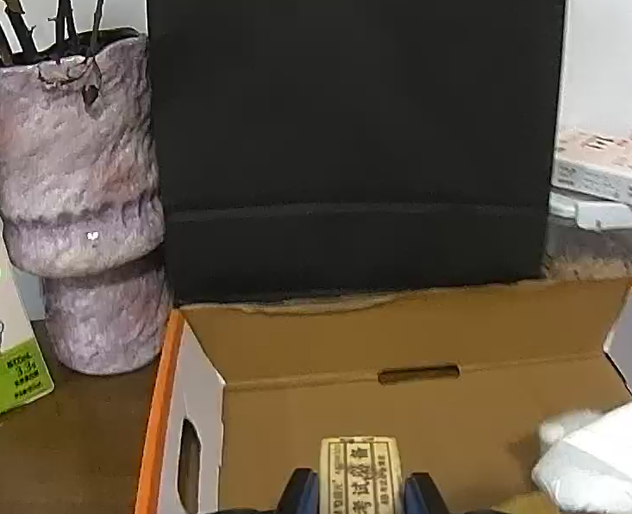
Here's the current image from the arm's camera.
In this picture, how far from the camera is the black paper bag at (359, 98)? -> about 38.2 centimeters
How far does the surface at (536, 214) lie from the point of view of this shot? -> about 40.4 centimeters
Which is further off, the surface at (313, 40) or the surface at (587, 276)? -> the surface at (587, 276)
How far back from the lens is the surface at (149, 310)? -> about 46.9 centimeters
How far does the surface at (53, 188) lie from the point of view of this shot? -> about 38.5 centimeters
